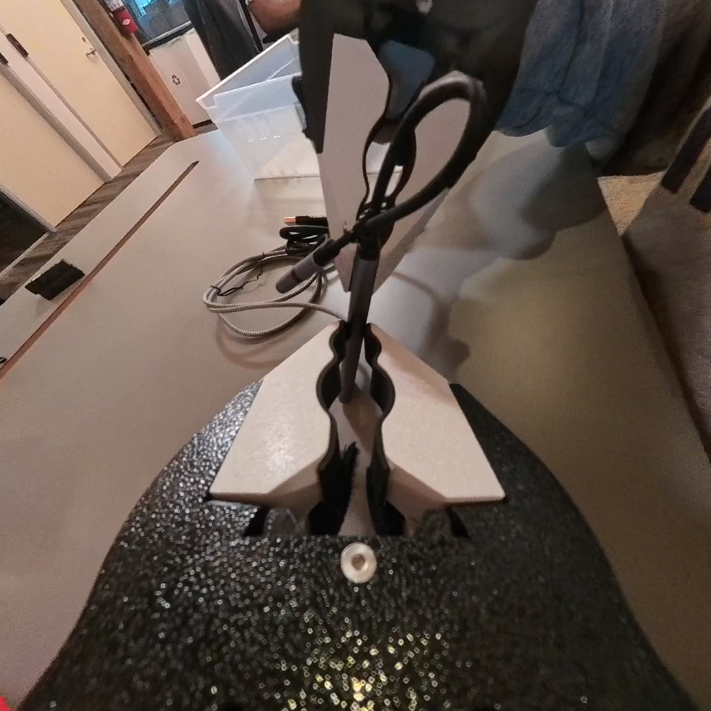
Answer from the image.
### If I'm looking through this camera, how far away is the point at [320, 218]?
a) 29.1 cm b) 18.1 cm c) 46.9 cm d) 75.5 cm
a

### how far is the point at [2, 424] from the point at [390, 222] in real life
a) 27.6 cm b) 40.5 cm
b

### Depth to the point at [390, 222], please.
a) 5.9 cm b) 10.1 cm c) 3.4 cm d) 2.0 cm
b

